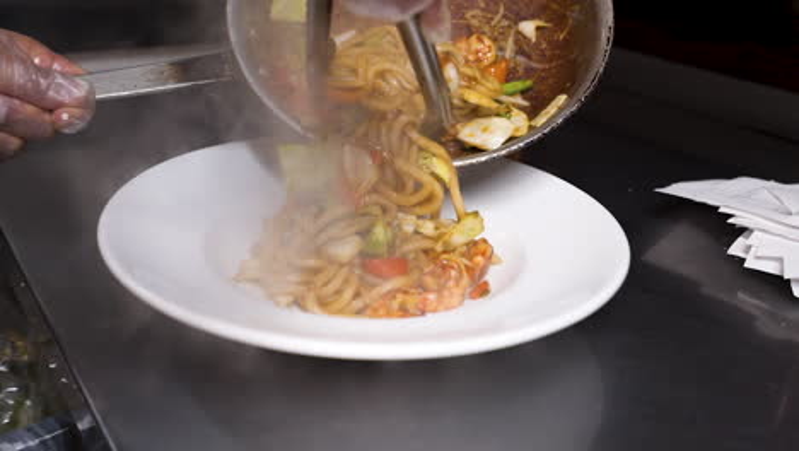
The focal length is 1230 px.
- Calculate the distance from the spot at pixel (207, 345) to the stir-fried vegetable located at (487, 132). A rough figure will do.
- 223 millimeters
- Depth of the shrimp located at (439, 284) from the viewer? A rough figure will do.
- 691 millimeters
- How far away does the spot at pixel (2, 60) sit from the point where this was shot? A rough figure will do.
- 694 millimeters
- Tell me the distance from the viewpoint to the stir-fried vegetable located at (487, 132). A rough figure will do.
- 761 millimeters
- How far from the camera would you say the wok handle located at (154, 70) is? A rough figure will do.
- 709 millimeters
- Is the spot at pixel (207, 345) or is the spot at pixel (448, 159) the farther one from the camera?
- the spot at pixel (448, 159)
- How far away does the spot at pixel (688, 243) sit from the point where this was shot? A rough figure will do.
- 791 millimeters
